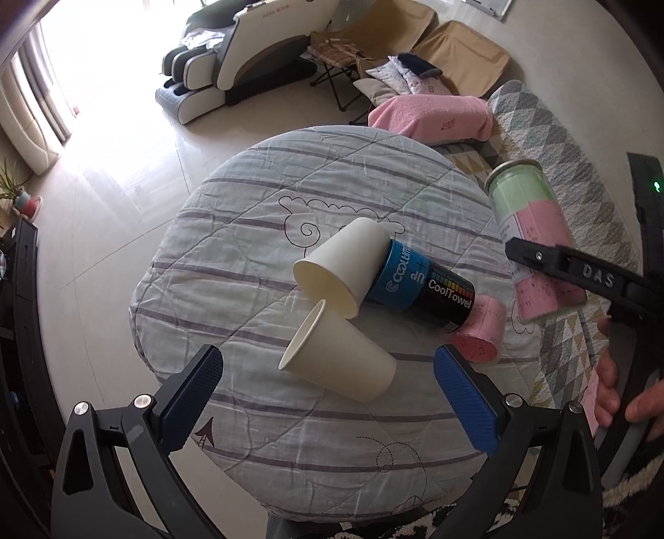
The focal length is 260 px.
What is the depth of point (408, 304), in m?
0.236
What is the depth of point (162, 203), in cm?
105.4
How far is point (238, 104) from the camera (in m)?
1.351
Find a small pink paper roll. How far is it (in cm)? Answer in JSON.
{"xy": [478, 339], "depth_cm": 22.1}
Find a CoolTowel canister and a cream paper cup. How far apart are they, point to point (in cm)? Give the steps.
CoolTowel canister: at (411, 281), depth: about 22.8 cm
Cream paper cup: at (328, 352), depth: about 18.9 cm
Difference in the image plane: about 9.3 cm
Depth difference = 22.8 - 18.9 = 3.9 cm
Distance = sqrt(difference in the image plane^2 + depth difference^2) = sqrt(9.3^2 + 3.9^2) = 10.1 cm
